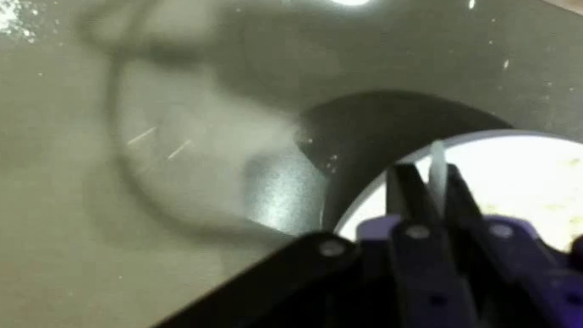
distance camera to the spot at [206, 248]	0.33 meters.
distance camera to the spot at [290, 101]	0.31 meters.
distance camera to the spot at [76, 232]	0.33 meters.
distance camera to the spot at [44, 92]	0.32 meters.
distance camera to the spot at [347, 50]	0.30 meters.
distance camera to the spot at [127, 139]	0.32 meters.
